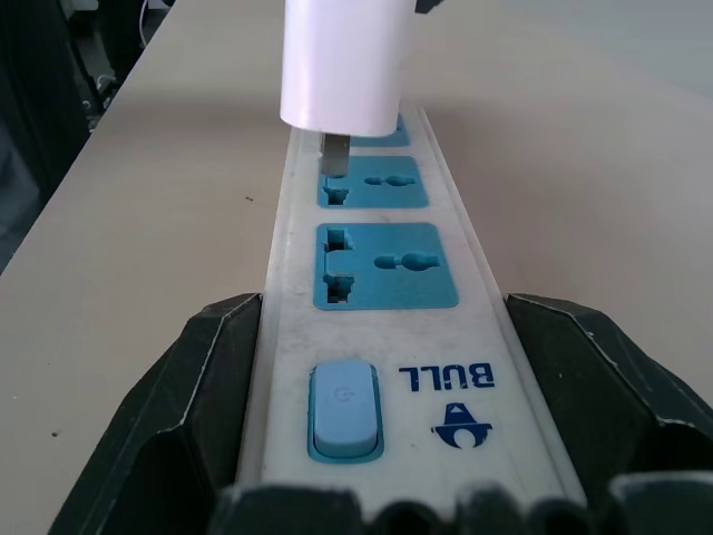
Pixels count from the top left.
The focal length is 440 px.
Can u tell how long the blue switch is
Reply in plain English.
The longest visible dimension of the blue switch is 0.018 m.
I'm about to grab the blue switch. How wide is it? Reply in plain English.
The real width of the blue switch is roughly 0.012 m.
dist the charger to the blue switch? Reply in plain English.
The direct distance between the charger and the blue switch works out to 0.064 m.
